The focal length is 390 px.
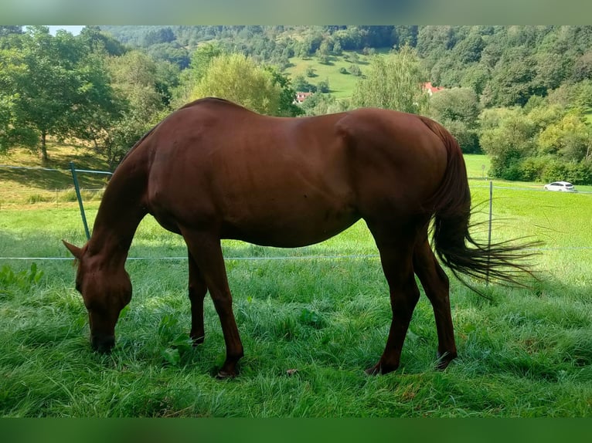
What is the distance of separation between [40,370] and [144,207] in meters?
1.20

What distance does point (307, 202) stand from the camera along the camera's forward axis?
7.73 feet

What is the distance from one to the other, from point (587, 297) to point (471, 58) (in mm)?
5510

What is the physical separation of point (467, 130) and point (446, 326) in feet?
20.2

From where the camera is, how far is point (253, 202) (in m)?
2.39

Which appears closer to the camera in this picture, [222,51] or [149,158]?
[149,158]

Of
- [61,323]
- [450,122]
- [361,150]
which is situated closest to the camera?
[361,150]

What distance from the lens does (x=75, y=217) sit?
19.9ft

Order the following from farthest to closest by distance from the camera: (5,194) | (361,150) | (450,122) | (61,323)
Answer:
(450,122) → (5,194) → (61,323) → (361,150)

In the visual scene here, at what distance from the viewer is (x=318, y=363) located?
8.80ft

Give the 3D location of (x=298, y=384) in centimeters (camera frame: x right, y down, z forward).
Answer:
(2, 100, 236)

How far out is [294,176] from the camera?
7.68 feet

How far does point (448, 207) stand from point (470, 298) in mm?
1866

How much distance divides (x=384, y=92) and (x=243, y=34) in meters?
3.41

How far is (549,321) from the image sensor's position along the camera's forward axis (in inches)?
132

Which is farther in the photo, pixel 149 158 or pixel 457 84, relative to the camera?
pixel 457 84

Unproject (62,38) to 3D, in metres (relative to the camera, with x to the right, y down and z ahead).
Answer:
(-4.65, -3.65, 7.66)

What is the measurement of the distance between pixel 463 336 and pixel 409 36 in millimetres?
4487

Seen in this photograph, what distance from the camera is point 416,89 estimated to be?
874cm

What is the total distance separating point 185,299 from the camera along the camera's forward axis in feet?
12.4

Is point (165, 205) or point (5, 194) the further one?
point (5, 194)

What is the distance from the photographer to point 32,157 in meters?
7.27

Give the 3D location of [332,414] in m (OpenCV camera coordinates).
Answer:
(0.19, 1.02, 2.03)
